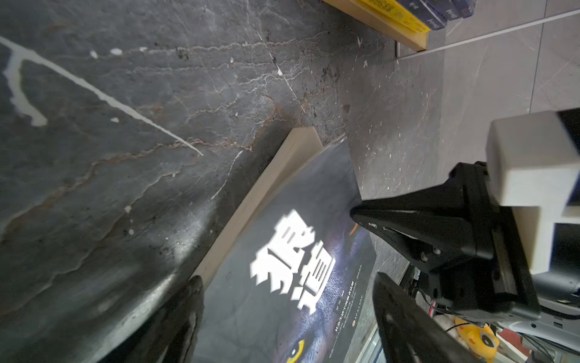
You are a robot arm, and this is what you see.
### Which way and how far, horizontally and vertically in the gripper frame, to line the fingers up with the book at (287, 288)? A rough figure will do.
left 2 millimeters; down 39 millimeters

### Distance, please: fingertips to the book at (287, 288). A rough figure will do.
48 millimeters

